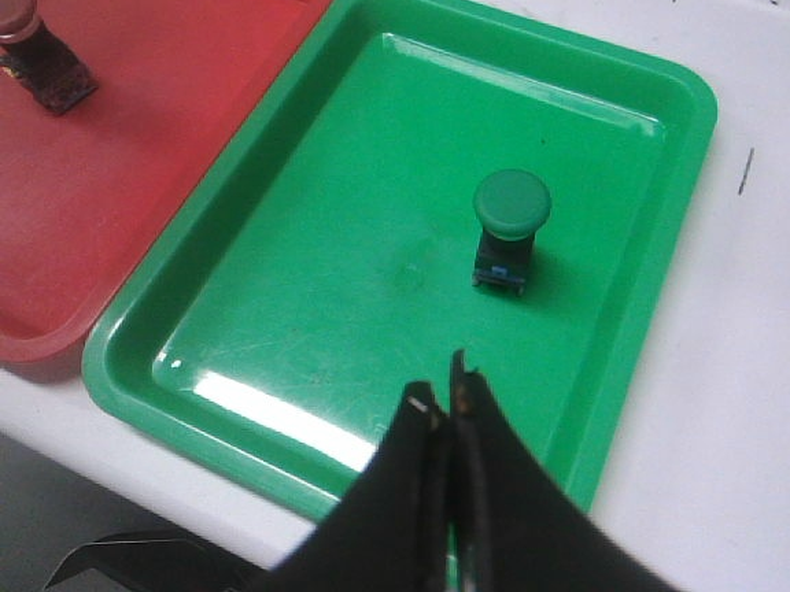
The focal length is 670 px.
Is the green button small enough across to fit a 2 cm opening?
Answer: No
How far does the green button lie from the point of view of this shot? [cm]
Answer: 32.7
